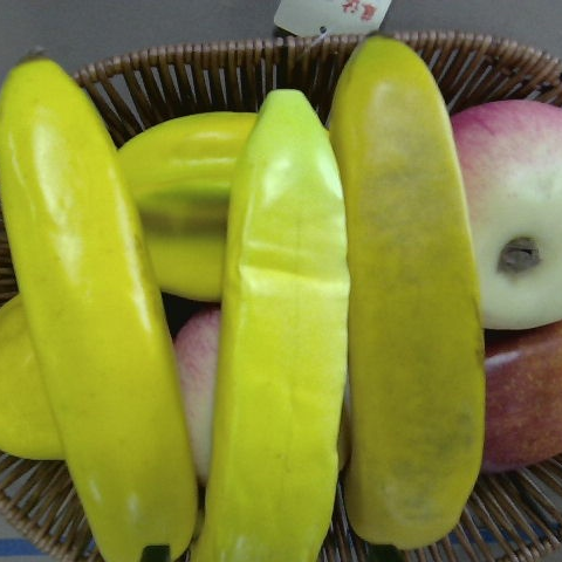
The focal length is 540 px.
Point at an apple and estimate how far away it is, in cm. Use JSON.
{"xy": [523, 149], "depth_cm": 17.2}
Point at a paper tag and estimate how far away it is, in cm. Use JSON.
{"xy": [305, 18], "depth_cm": 23.0}
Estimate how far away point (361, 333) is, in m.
0.154
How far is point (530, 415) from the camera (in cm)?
19.9
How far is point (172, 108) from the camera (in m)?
0.215
